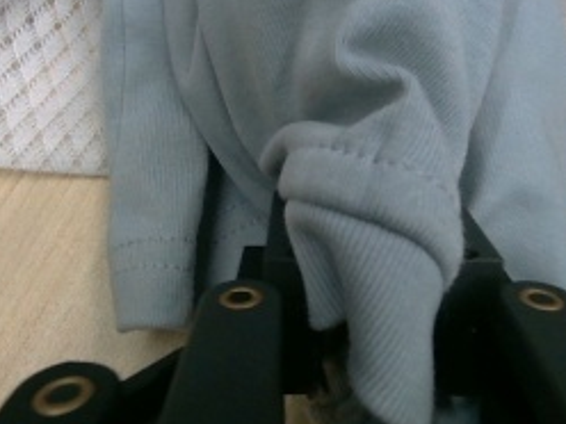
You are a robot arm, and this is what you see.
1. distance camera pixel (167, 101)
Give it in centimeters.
10.0 centimeters.
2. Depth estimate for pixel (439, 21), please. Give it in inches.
2.7 inches.
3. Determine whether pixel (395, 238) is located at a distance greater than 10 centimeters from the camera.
No.
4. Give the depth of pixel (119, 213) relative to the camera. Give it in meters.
0.093 meters.
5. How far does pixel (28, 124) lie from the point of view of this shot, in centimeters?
12.6 centimeters.
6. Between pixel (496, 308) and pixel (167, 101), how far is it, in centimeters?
7.1 centimeters.
